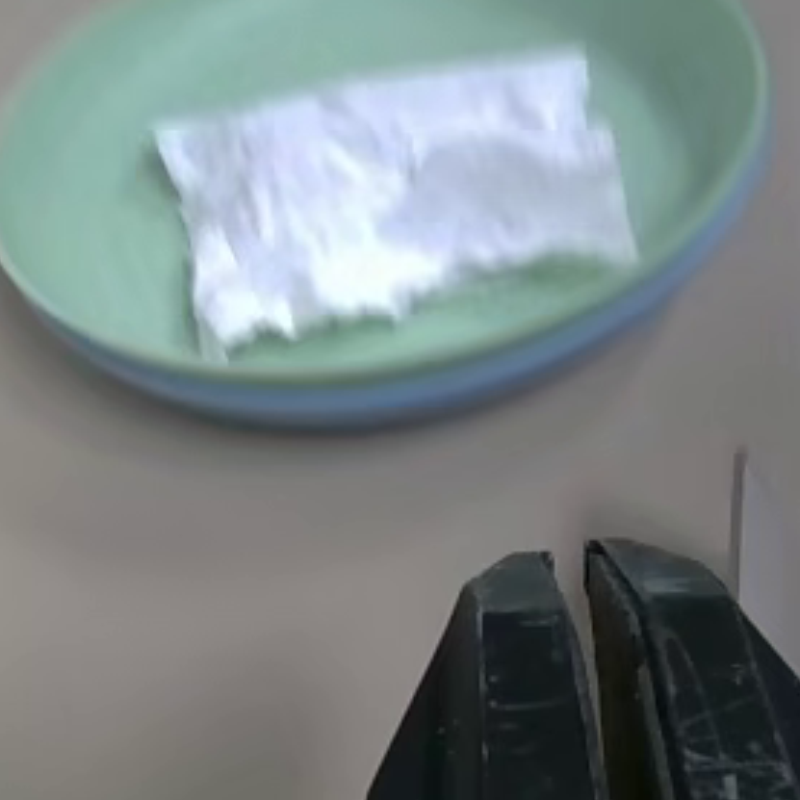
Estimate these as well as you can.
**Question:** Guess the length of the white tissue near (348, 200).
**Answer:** About 10.6 centimeters

